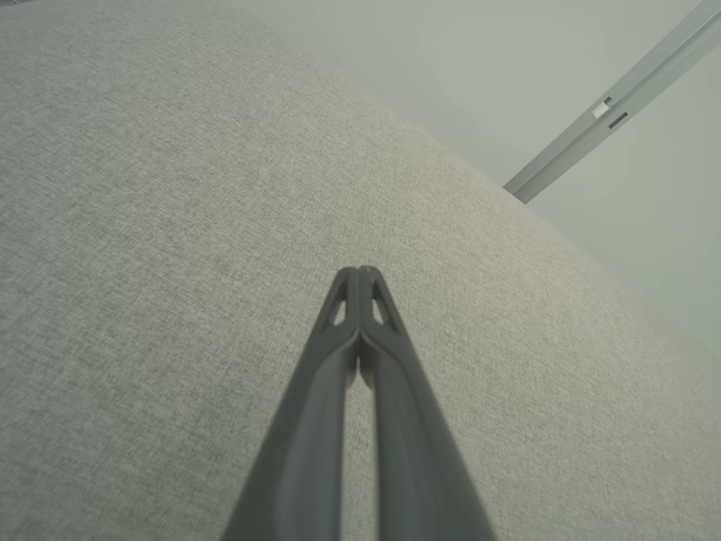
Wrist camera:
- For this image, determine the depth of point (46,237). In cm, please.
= 13.5
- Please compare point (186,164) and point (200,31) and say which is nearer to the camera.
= point (186,164)
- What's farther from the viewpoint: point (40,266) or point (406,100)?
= point (406,100)
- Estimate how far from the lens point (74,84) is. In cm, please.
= 18.3
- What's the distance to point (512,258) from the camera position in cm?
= 31.8
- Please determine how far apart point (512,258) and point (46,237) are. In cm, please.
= 31.4
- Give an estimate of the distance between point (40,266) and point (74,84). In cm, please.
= 11.9
